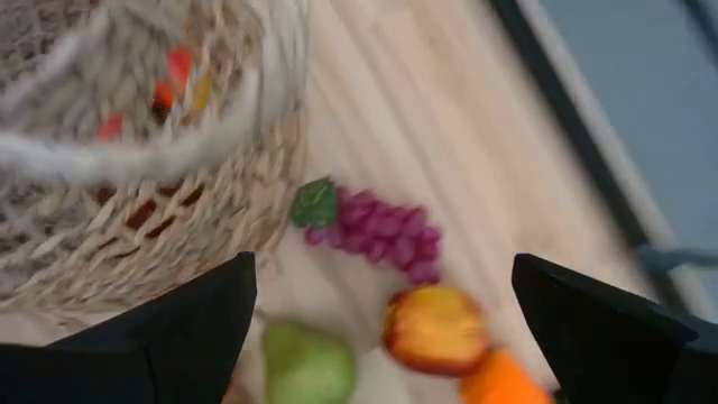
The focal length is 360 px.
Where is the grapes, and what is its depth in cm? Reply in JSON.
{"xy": [375, 231], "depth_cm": 30.7}
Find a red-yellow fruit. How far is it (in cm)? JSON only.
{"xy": [435, 329], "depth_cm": 28.5}
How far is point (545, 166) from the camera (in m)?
0.35
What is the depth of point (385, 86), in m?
0.36
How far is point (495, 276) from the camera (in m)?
0.35
